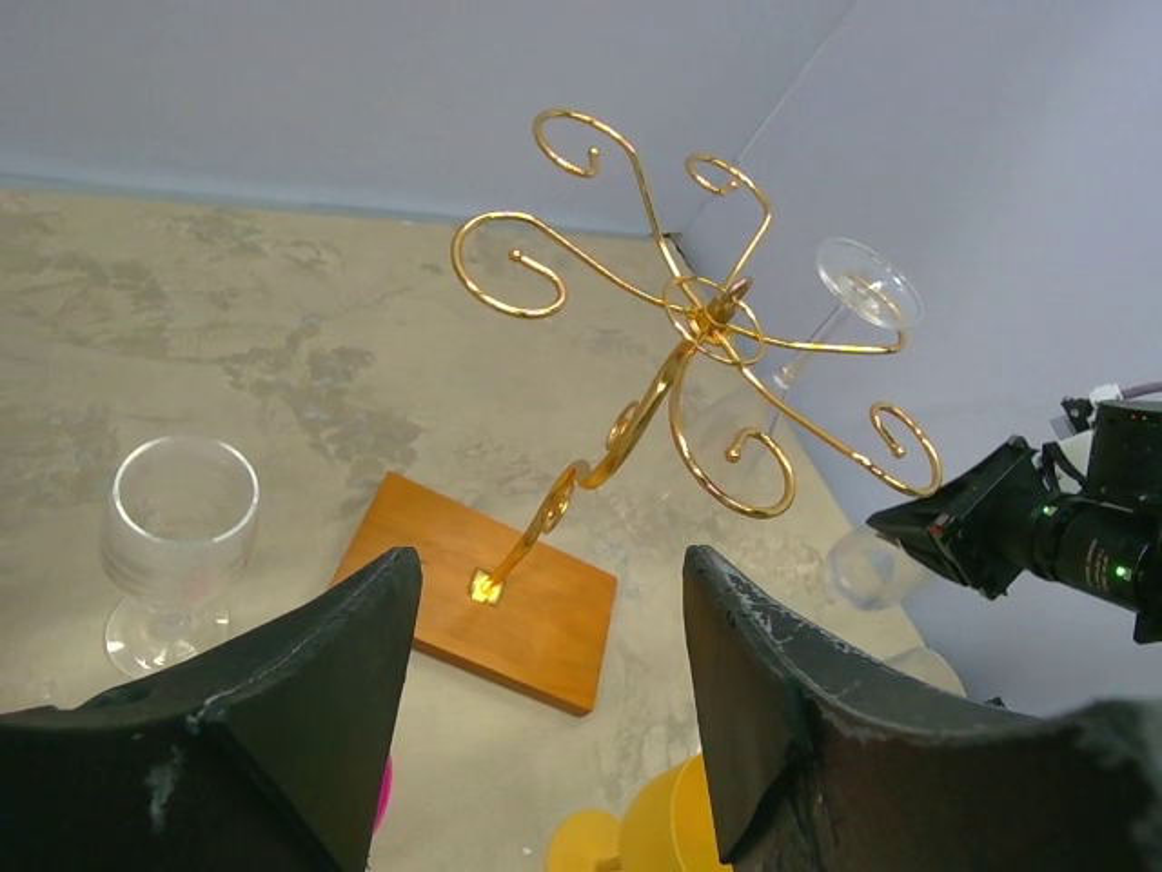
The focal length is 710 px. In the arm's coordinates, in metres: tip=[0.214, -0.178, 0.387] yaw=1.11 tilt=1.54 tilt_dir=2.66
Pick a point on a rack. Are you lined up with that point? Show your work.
Rack: at (556, 600)
Spot straight below the gripper: (277, 862)
Error right in the image: about 0.161 m
Error up in the image: about 0.191 m
Image right, in the arm's axes = (cos(yaw), sin(yaw)) = (cos(1.11), sin(1.11)) = (0.445, 0.896)
Image up, in the arm's axes = (-sin(yaw), cos(yaw)) = (-0.896, 0.445)
Move = error right * image right + error up * image up = 0.161 * (0.445, 0.896) + 0.191 * (-0.896, 0.445) = (-0.099, 0.229) m
Target = tip + move = (0.214, -0.178) + (-0.099, 0.229) = (0.115, 0.051) m
Distance to move = sqrt((-0.099)^2 + 0.229^2) = 0.249 m
Lined up (within 0.02 m)? 0.249 >= 0.02, so no
